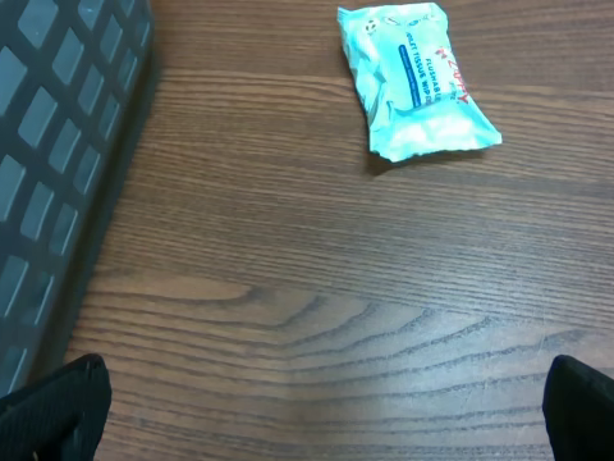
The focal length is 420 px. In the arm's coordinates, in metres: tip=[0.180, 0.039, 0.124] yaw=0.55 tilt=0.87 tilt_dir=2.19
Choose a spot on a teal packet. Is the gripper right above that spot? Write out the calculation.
Teal packet: pixel (425, 115)
Spot straight below the gripper: (338, 398)
Error right in the picture ≈ 0.055 m
Error up in the picture ≈ 0.157 m
Picture right, in the arm's axes = (cos(yaw), sin(yaw)) = (cos(0.55), sin(0.55)) = (0.853, 0.523)
Picture up, in the arm's axes = (-sin(yaw), cos(yaw)) = (-0.523, 0.853)
Move = error right × picture right + error up × picture up = 0.055 × (0.853, 0.523) + 0.157 × (-0.523, 0.853) = (-0.035, 0.163) m
Target = tip + move = (0.180, 0.039) + (-0.035, 0.163) = (0.145, 0.202) m
Length of the move = √((-0.035)² + 0.163²) = 0.167 m
Lined up (within 0.02 m)? 0.167 ≥ 0.02, so no
